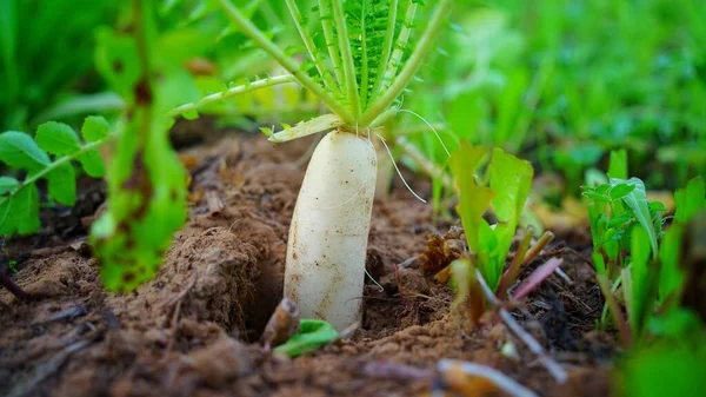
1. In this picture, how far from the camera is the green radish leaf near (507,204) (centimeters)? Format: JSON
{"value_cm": 78.2}
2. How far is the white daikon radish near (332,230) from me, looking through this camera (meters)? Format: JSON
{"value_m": 0.809}
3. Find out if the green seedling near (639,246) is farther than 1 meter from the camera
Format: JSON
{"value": false}
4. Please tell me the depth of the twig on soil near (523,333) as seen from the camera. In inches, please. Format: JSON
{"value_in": 27.2}
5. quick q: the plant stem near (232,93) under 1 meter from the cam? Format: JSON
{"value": true}
